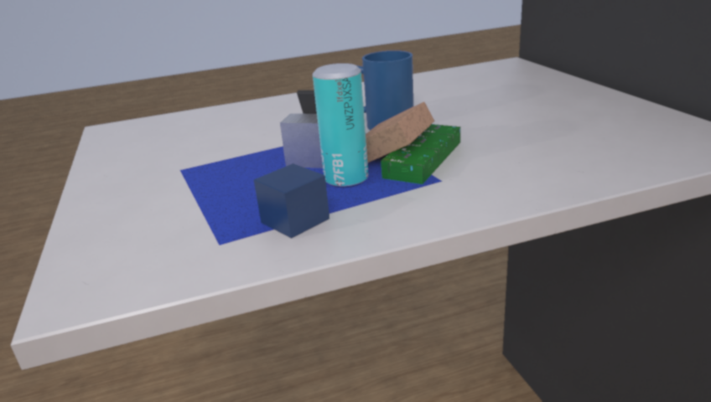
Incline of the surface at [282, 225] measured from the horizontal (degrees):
90°
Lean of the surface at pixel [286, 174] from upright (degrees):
90°
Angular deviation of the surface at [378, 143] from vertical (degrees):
0°
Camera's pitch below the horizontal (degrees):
27°
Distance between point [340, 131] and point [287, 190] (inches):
4.5 inches
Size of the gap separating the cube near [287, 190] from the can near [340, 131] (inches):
2.1 inches
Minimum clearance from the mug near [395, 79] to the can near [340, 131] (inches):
5.3 inches
